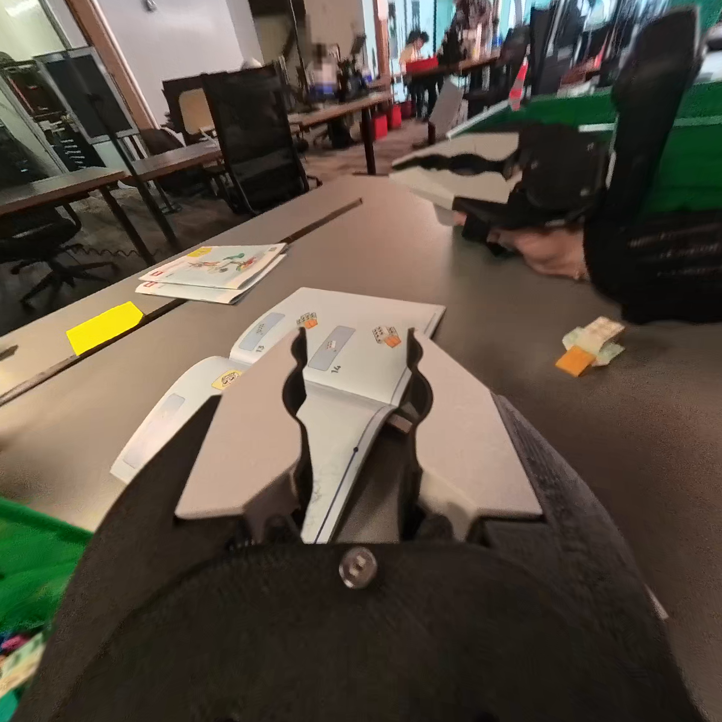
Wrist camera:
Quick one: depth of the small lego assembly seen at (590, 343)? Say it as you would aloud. Twenty-one centimetres.
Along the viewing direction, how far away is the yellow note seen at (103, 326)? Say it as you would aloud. Thirty-seven centimetres.
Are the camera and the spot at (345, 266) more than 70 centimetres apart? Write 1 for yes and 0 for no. 0
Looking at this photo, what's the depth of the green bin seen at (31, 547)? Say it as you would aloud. Eleven centimetres.
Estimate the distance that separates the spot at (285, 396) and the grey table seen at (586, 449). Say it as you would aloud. Eighteen centimetres.
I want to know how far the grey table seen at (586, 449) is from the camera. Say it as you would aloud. Eighteen centimetres.
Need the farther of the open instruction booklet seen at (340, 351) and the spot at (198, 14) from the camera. The spot at (198, 14).
